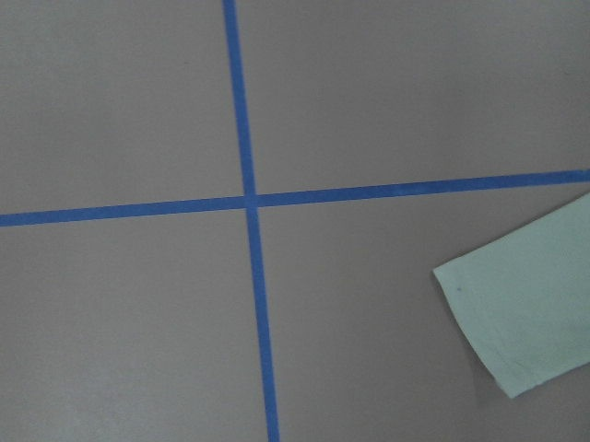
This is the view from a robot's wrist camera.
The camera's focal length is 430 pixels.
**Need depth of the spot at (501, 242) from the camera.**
34.3 centimetres.

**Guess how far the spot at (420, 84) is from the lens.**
33.8 centimetres.

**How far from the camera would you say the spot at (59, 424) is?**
36.9 centimetres.

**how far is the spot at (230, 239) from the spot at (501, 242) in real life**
21.8 centimetres.

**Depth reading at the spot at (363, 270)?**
35.0 centimetres.

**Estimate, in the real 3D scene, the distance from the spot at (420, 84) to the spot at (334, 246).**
14.6 centimetres.

